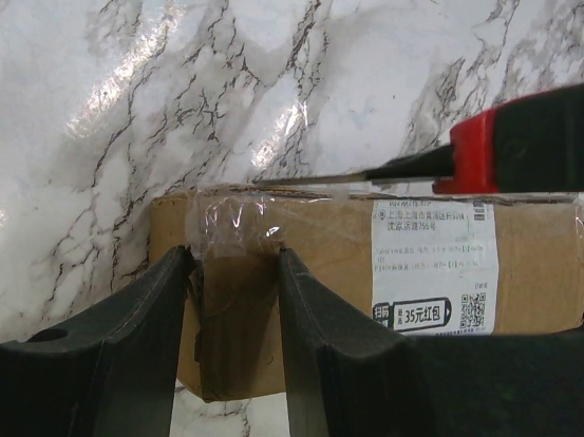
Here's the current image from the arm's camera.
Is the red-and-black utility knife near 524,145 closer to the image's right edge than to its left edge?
yes

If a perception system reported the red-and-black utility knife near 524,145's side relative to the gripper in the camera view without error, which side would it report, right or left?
right

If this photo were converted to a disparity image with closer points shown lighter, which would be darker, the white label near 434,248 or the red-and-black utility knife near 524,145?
the white label

